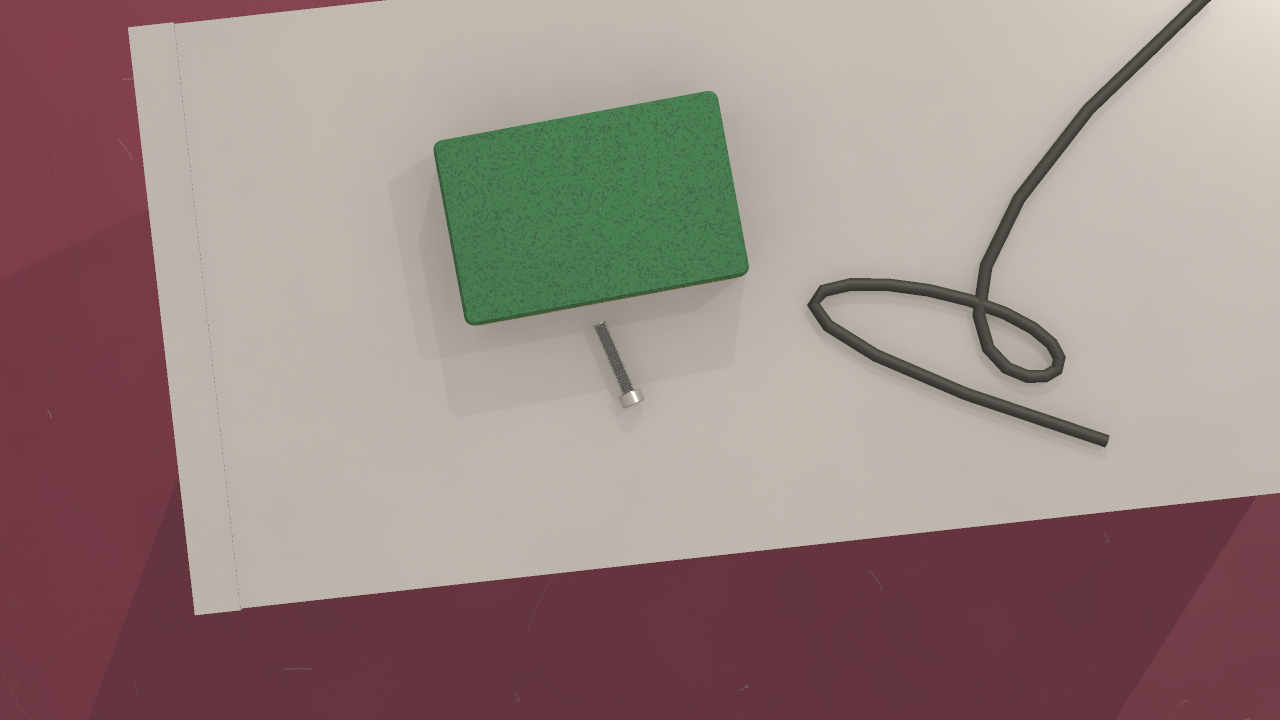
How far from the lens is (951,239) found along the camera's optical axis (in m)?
0.79

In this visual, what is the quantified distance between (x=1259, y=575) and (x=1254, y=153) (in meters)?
0.47

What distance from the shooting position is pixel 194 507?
0.79 meters

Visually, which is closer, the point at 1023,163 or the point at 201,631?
the point at 1023,163

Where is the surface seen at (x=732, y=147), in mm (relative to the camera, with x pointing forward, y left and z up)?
(792, -30, 70)

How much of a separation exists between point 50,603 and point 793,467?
552mm

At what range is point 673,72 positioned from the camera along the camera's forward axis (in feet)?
2.60

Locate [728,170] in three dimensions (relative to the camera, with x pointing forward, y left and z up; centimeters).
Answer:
(76.8, -2.8, 6.0)

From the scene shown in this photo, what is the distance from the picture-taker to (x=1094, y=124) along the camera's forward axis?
2.597 ft

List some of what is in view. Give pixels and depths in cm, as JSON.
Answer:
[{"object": "bolt", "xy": [618, 368], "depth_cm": 78.7}]

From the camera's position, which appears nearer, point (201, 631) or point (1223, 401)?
point (1223, 401)

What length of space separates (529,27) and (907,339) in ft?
0.53

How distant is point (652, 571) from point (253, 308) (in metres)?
0.46

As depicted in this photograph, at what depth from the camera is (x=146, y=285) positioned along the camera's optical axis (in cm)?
121.2

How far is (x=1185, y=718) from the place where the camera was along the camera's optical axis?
1.21m

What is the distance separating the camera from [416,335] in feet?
2.60

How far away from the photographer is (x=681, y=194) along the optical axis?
30.22 inches
